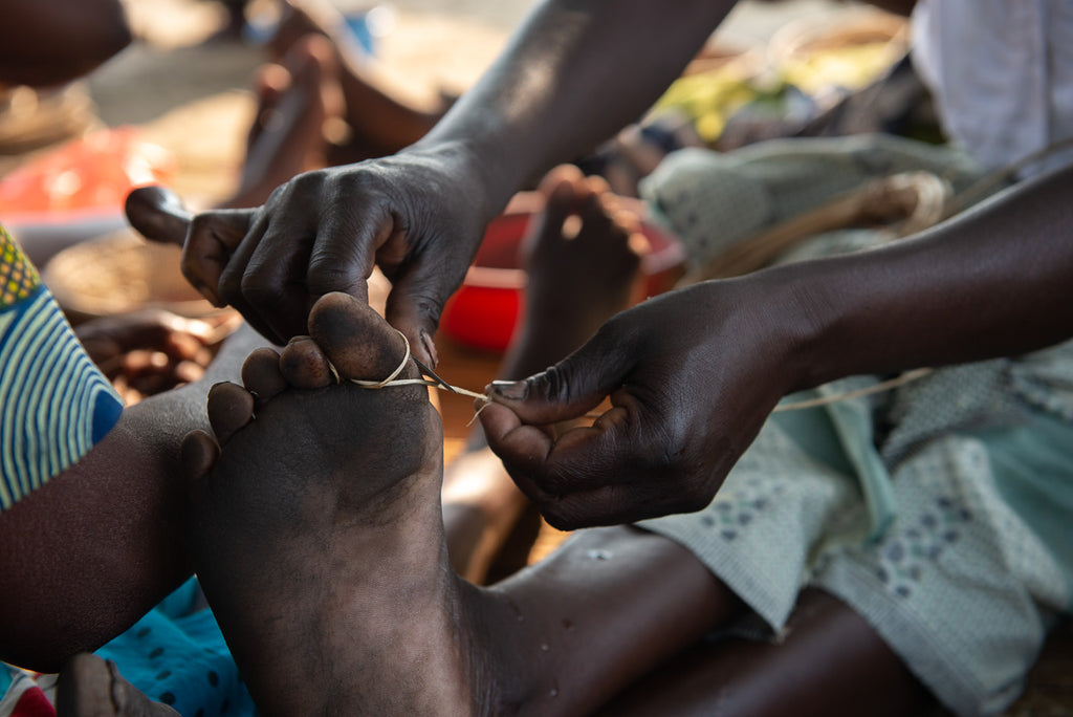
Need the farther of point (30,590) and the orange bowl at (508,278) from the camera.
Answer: orange bowl at (508,278)
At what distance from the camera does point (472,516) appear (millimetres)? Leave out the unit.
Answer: 809
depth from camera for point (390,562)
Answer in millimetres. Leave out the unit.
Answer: 583
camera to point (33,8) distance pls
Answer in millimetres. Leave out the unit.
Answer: 861
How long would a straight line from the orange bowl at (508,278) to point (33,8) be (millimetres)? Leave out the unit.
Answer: 387
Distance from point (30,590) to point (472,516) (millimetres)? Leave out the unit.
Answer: 295
